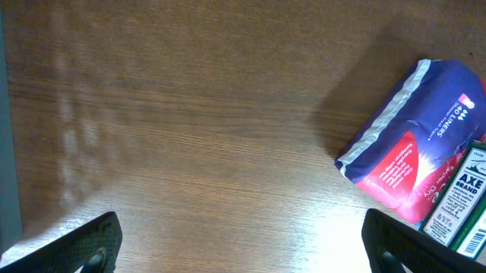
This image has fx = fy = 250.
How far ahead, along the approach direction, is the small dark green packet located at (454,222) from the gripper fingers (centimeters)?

8.0 cm

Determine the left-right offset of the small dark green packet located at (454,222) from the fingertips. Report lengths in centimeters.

17.5 cm right

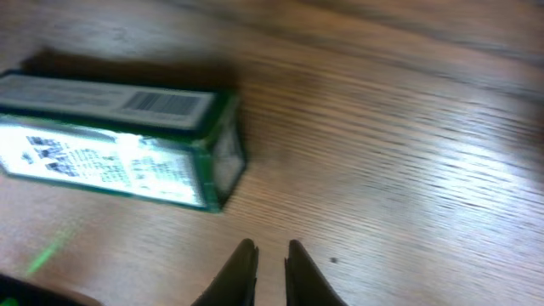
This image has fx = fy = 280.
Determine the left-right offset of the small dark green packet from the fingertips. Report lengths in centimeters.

4.1 cm left

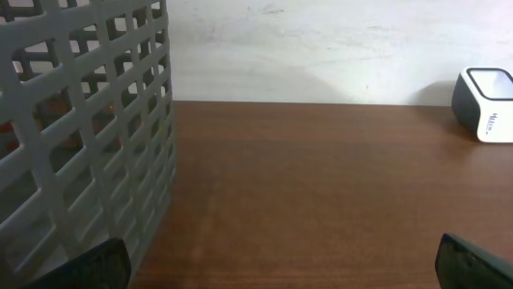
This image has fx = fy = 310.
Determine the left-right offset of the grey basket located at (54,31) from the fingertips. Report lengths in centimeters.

10.4 cm left

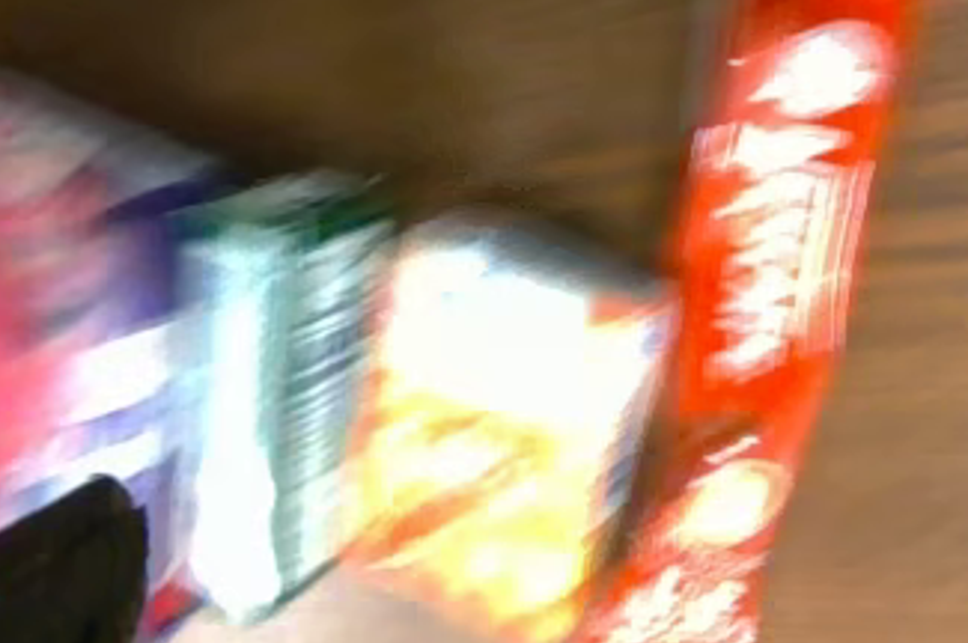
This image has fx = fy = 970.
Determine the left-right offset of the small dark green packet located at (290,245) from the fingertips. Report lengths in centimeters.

5.9 cm left

